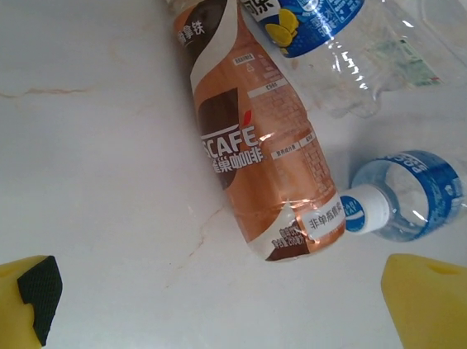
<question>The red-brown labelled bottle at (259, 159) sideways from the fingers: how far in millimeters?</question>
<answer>Should be 20 millimeters to the right.</answer>
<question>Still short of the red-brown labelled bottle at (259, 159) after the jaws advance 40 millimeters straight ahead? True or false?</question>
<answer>True.</answer>
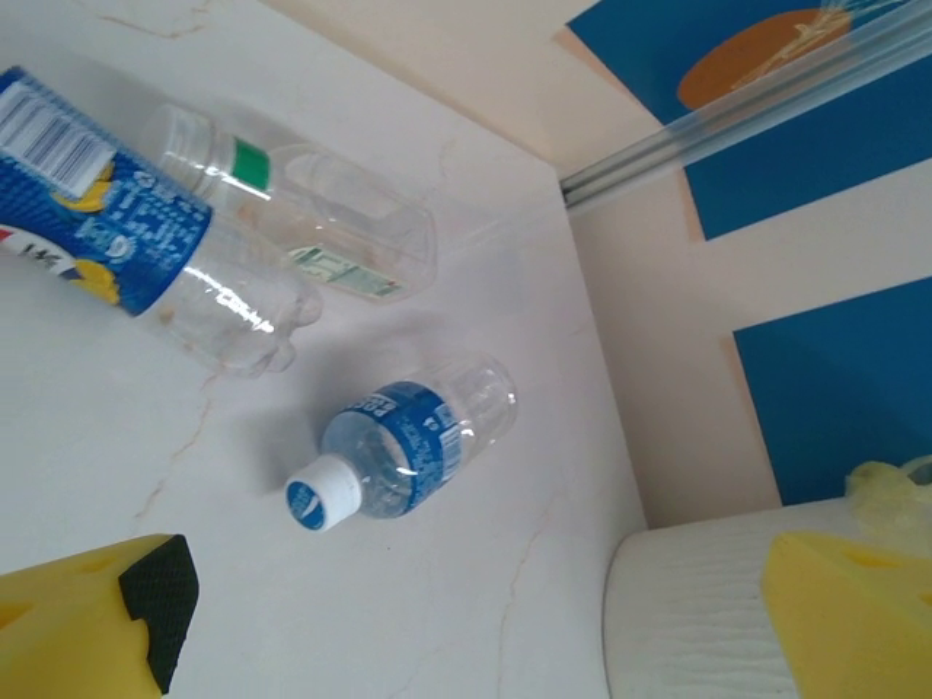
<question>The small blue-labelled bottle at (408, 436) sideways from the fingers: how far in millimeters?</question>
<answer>Should be 31 millimeters to the left.</answer>
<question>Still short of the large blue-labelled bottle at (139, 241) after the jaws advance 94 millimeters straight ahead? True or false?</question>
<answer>True.</answer>
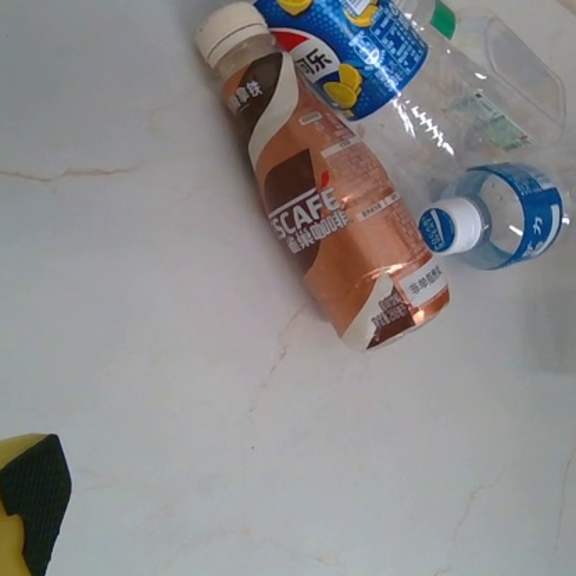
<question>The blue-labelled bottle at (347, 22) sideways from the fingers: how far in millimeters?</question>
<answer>Should be 6 millimeters to the right.</answer>
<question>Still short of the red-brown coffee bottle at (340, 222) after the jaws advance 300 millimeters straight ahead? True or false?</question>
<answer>False.</answer>
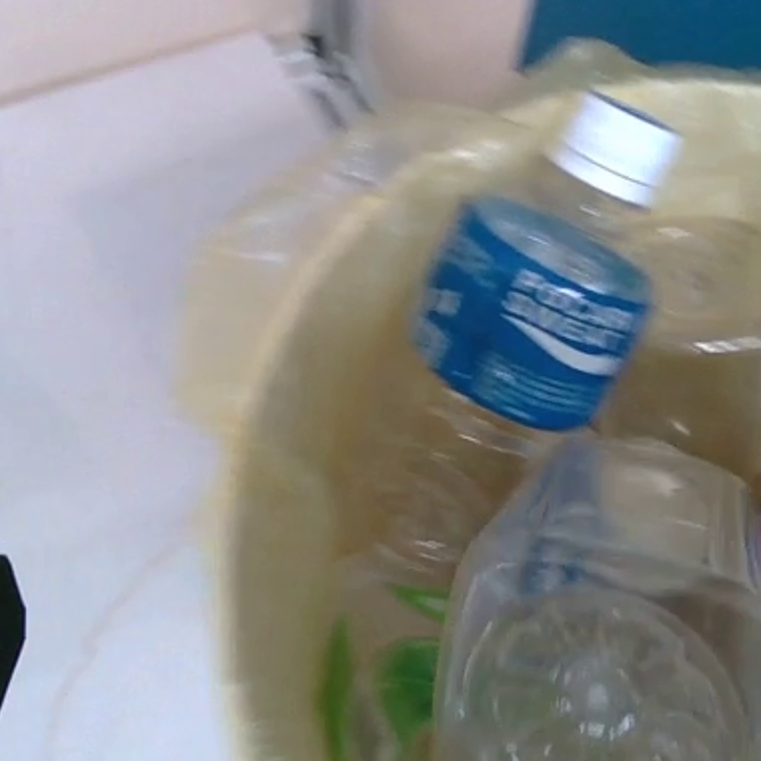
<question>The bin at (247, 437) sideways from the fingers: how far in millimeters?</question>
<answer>Should be 33 millimeters to the left.</answer>
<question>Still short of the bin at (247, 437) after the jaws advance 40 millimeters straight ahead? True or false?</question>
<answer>True.</answer>
